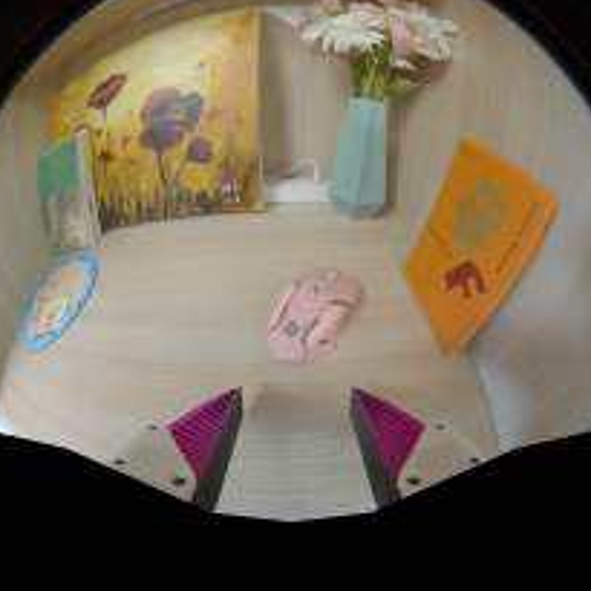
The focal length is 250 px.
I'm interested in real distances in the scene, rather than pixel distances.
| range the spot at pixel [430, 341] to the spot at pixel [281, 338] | 16.1 centimetres |
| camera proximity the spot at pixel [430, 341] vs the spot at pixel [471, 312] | the spot at pixel [471, 312] |
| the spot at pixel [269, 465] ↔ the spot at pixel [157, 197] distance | 42.2 centimetres |
